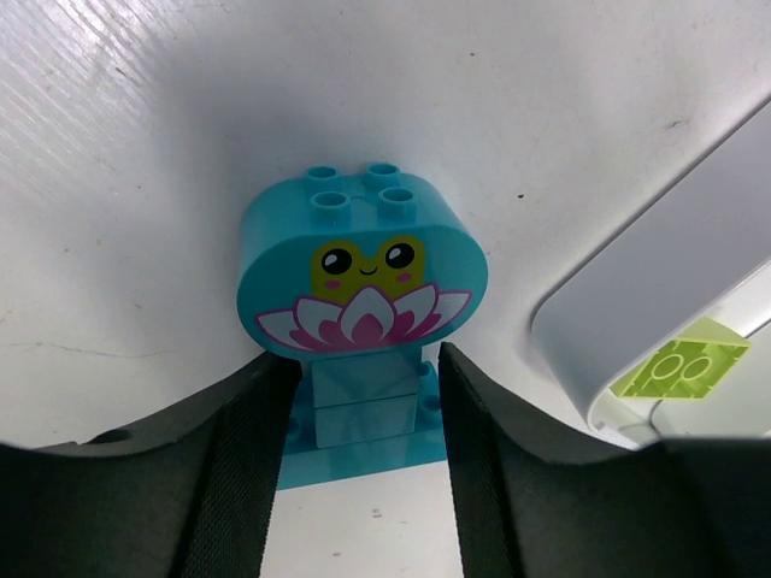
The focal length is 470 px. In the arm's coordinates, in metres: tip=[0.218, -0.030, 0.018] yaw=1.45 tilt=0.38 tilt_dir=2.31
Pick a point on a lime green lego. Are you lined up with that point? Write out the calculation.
Lime green lego: pixel (689, 366)
Where the gripper would land: (365, 347)
Gap right in the picture ≈ 0.126 m
Gap up in the picture ≈ -0.027 m
Picture right, in the arm's axes = (cos(yaw), sin(yaw)) = (cos(1.45), sin(1.45)) = (0.121, 0.993)
Picture up, in the arm's axes = (-sin(yaw), cos(yaw)) = (-0.993, 0.121)
Move = gap right · picture right + gap up · picture up = 0.126 · (0.121, 0.993) + (-0.027) · (-0.993, 0.121) = (0.042, 0.122) m
Goal = tip + move = (0.218, -0.030) + (0.042, 0.122) = (0.260, 0.092) m
Length of the move = √(0.042² + 0.122²) = 0.129 m
Lined up (within 0.02 m)? 0.129 ≥ 0.02, so no
